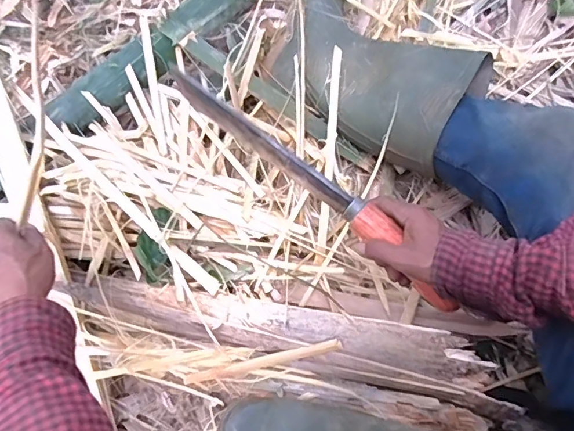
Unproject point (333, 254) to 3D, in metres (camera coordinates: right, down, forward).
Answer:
(0.058, 0.048, 0.552)

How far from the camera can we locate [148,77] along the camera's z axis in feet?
2.02

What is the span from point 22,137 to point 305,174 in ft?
1.18

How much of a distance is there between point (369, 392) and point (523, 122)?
1.062ft

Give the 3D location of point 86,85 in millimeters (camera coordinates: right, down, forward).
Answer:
(-271, -175, 602)

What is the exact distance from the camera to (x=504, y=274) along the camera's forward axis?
37.1 centimetres

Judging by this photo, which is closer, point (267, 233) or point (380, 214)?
point (380, 214)

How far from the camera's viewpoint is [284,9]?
2.252 feet

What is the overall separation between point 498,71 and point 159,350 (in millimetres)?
654

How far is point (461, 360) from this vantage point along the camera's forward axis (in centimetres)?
45.1

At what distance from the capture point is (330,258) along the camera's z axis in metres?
0.55

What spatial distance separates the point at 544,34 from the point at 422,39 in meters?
0.20

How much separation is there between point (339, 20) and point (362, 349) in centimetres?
45.5

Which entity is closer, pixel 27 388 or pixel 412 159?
pixel 27 388

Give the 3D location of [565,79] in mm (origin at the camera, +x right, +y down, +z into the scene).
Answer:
(422, -206, 677)

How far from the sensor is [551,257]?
351mm

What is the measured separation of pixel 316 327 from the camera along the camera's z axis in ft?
1.59

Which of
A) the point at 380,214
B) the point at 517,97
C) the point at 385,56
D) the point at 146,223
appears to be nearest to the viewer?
the point at 380,214

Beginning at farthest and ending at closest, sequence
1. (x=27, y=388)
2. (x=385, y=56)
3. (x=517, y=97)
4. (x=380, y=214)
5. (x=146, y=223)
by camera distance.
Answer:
(x=517, y=97) → (x=385, y=56) → (x=146, y=223) → (x=380, y=214) → (x=27, y=388)

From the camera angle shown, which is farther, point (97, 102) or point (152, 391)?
point (97, 102)

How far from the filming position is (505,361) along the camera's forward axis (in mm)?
515

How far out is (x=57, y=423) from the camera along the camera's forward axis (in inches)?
10.97

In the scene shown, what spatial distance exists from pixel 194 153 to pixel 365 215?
262 millimetres
